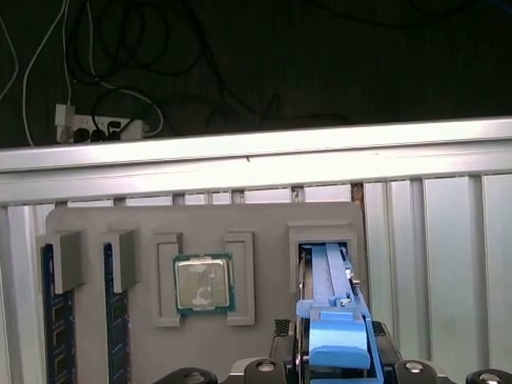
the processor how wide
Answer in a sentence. Side to side, the width of the processor is about 0.035 m.
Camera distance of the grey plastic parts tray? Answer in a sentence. The scene depth at the grey plastic parts tray is 0.268 m.
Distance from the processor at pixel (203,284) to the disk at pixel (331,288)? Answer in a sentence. distance from the disk to the processor is roughly 0.120 m
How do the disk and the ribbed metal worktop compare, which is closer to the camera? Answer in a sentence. Checking the disk against the ribbed metal worktop, the one with less depth is the disk.
